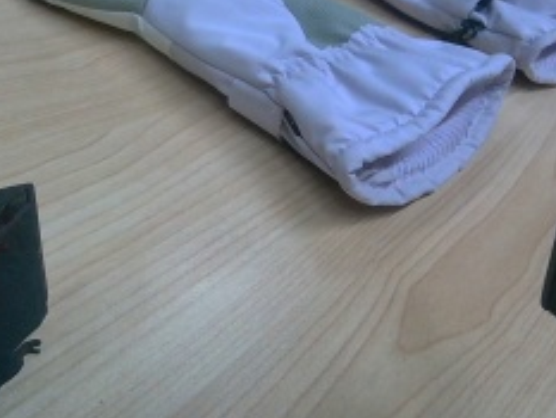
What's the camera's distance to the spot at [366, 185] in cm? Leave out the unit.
17.9
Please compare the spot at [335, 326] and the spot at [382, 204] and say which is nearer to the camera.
spot at [335, 326]
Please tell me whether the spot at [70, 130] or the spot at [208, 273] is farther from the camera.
spot at [70, 130]
